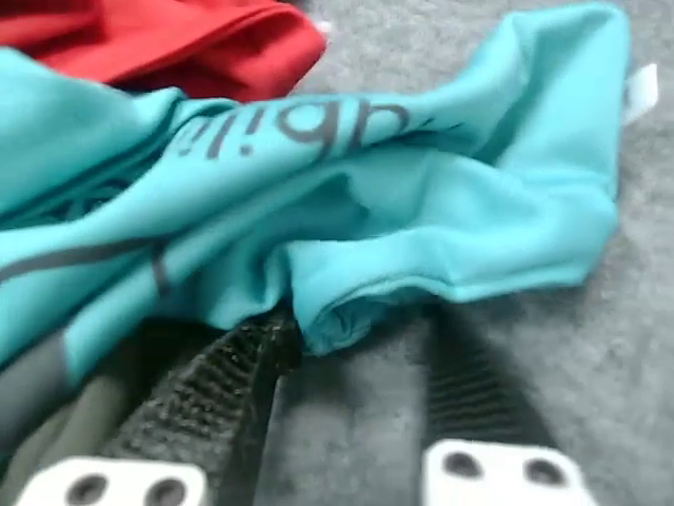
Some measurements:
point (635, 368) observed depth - 4.6 inches
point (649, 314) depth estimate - 4.8 inches
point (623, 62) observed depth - 4.6 inches
